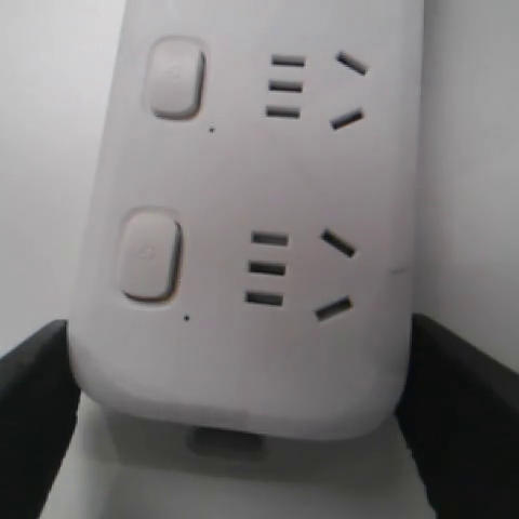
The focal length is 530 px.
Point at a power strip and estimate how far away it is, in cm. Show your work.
Pixel: (244, 291)
Endpoints: (92, 208), (412, 221)
Size in pixels = √((412 - 92)² + (221 - 208)²) = 320 px
Real size ≈ 6.9 cm
Depth = focal length × real size / size in pixels = 530 × 6.9 / 320 = 11.4 cm
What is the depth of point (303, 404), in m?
0.103
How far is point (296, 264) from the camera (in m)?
0.110
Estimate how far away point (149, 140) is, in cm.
12.0
